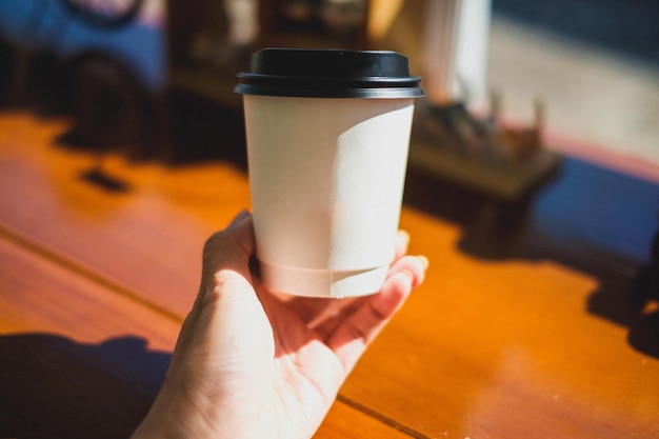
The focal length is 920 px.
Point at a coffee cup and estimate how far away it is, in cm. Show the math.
Position in the image: (327, 164)
Edge pixels: (323, 295), (330, 51)
Size in the image = sqrt((330 - 323)^2 + (295 - 51)^2) = 244 px
True size: about 11.4 cm
Distance from the camera = focal length * true size / size in the image = 920 * 11.4 / 244 = 43.0 cm
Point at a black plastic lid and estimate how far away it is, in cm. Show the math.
Position in the image: (328, 74)
Edge pixels: (238, 74), (419, 78)
Size in the image = sqrt((419 - 238)^2 + (78 - 74)^2) = 181 px
True size: about 8.1 cm
Distance from the camera = focal length * true size / size in the image = 920 * 8.1 / 181 = 41.2 cm
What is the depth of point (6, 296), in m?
0.520
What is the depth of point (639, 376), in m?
0.483
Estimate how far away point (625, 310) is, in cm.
54.9
